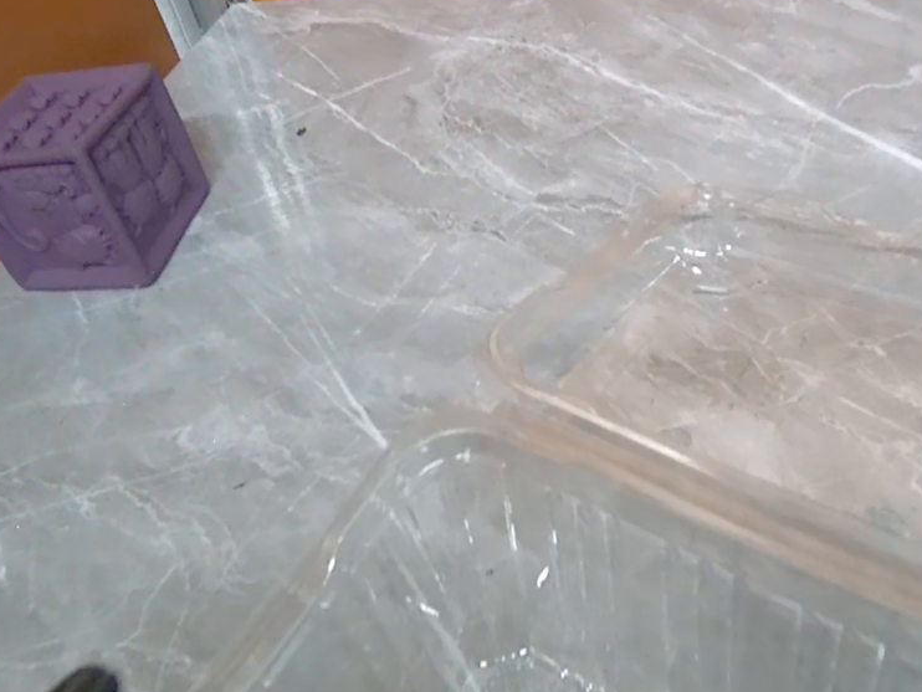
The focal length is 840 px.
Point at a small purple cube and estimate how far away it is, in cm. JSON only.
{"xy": [76, 174], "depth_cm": 27.7}
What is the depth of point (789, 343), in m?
0.241
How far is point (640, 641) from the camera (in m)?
0.183
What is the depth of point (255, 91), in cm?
39.9
